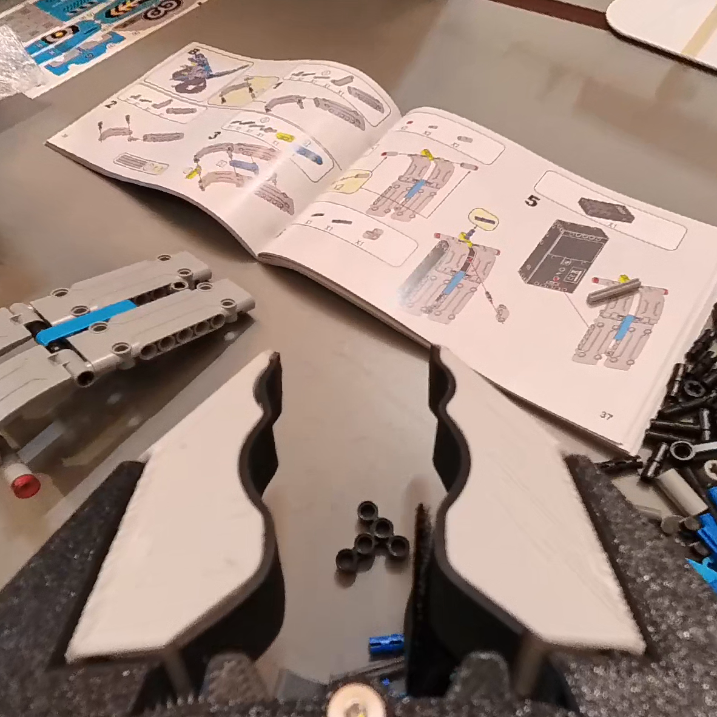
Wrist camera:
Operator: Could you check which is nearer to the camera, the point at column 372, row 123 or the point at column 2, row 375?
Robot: point at column 2, row 375
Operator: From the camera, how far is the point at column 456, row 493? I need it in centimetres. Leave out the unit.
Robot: 9.3
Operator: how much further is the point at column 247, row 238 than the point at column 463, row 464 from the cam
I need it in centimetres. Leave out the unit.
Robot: 15.2
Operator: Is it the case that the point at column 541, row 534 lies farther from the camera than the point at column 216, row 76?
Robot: No.
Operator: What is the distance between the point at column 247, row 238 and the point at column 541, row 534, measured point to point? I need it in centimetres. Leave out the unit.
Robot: 20.6
